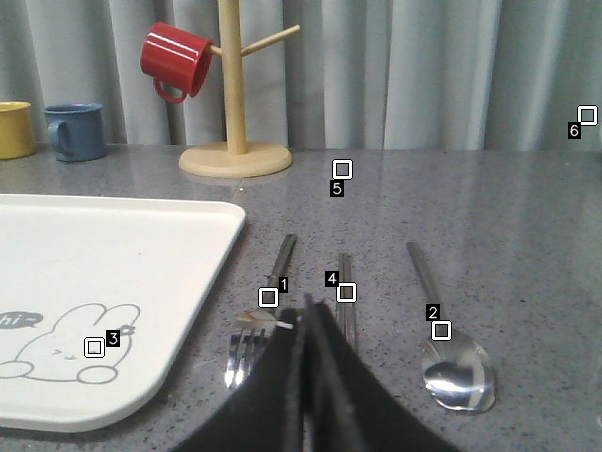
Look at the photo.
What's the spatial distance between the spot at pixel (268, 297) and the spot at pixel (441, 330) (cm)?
10.8
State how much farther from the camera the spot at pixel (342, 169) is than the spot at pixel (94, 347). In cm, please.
32.8
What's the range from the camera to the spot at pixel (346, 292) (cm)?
31.3
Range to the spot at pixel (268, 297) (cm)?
30.2
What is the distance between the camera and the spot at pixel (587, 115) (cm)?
65.2
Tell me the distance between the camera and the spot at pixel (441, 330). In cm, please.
26.3
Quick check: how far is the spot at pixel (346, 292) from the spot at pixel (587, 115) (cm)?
53.7
